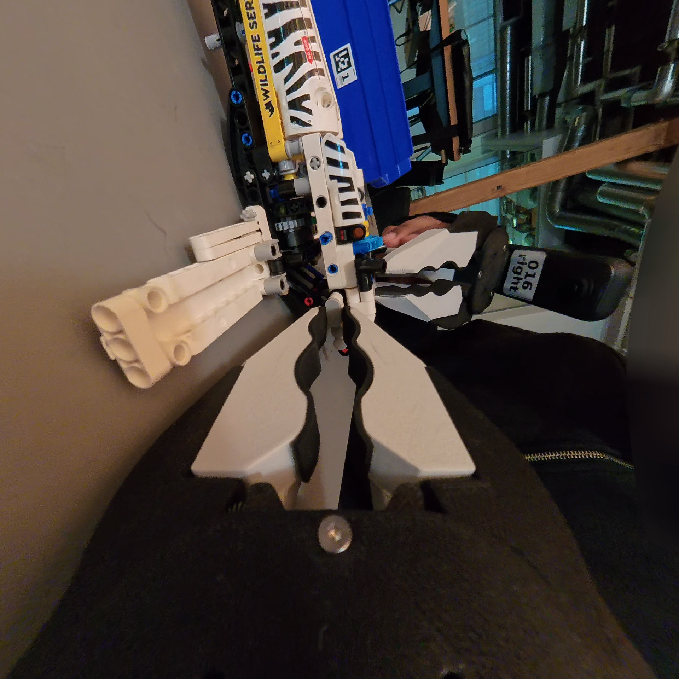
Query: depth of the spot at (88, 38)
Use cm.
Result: 8.6 centimeters.
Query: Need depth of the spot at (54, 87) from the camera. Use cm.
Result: 7.5 centimeters.
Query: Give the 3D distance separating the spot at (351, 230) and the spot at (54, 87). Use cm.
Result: 10.4 centimeters.
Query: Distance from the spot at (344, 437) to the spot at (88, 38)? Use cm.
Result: 23.9 centimeters.
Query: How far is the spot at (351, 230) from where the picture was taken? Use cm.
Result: 13.9 centimeters.
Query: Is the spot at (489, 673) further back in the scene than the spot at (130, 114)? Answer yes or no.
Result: No.
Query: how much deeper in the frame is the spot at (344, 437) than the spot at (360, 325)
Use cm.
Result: 11.4 centimeters.
